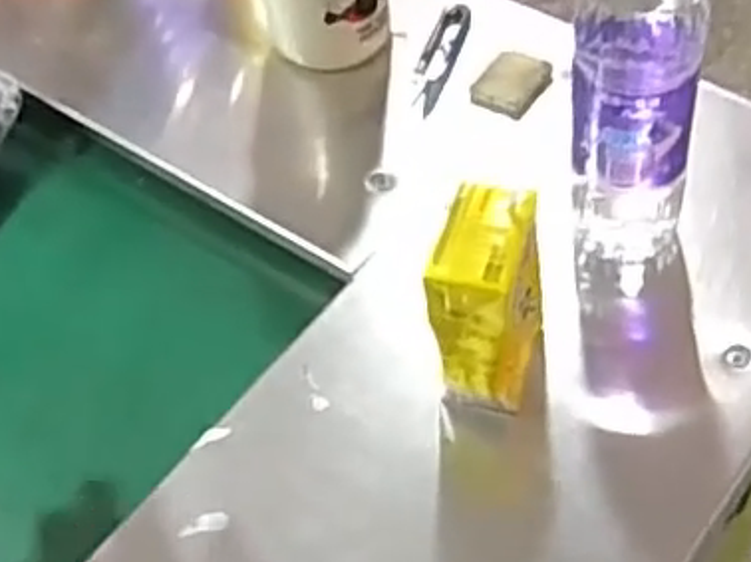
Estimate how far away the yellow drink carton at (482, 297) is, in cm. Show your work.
Edge pixels: (485, 182), (485, 408)
Physical size ≈ 11.2 cm
Apparent size = 408 − 182 = 226 px
Focal length ≈ 1140 px
Distance from the camera = focal length × physical size ÷ apparent size = 1140 × 11.2 ÷ 226 = 56.5 cm
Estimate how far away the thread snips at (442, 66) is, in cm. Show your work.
Edge pixels: (469, 7), (420, 107)
Physical size ≈ 7.2 cm
Apparent size = √((469 − 420)² + (107 − 7)²) = 111 px
Distance from the camera = focal length × physical size ÷ apparent size = 1140 × 7.2 ÷ 111 = 73.9 cm
